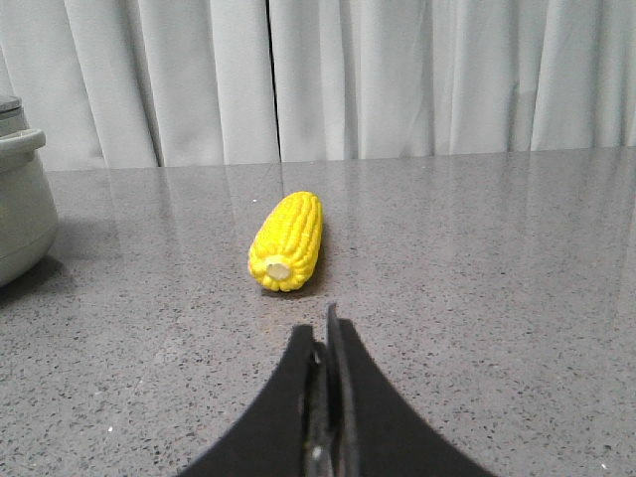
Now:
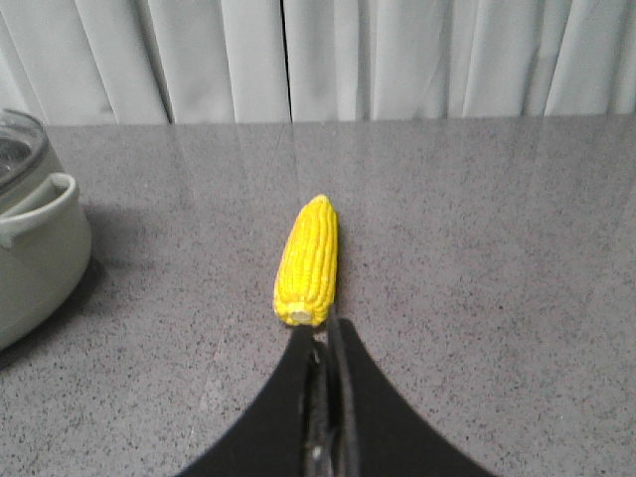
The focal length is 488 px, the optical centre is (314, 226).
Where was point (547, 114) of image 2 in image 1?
[533, 149]
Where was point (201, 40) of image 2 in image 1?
[193, 83]
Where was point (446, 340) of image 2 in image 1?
[444, 299]
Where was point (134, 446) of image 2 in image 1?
[67, 396]
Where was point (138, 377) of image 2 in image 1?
[86, 338]
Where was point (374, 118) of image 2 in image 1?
[362, 157]
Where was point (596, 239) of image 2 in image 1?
[599, 224]
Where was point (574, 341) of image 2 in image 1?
[590, 295]
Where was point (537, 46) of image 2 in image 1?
[515, 81]
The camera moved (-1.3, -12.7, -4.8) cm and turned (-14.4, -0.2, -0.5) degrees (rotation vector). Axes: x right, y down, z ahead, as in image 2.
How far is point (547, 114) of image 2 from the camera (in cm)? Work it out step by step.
Match in image 1: (533, 149)
Lens distortion: small
Corrected for the turn = (533, 149) rotated by (14.4, 0.2, 0.5) degrees = (553, 17)
Parallax in y = 17 − 114 = -97 px
Pixels from centre = 17 − 226 = -209 px
Depth = (focal length × move down − pixels from centre × move ahead) / parallax = (488 × (-12.7) − (-209) × (-4.8)) / (-97) = (-6197.6 − 1003.2) / (-97) = -7200.8 / (-97) = 74.2 cm
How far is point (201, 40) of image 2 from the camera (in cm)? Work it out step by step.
Match in image 1: (193, 83)
Lens distortion: small
Corrected for the turn = (193, 83) rotated by (14.4, 0.2, 0.5) degrees = (183, -65)
Parallax in y = -65 − 40 = -105 px
Pixels from centre = -65 − 226 = -291 px
Depth = (focal length × move down − pixels from centre × move ahead) / parallax = (488 × (-12.7) − (-291) × (-4.8)) / (-105) = (-6197.6 − 1396.8) / (-105) = -7594.4 / (-105) = 72.3 cm
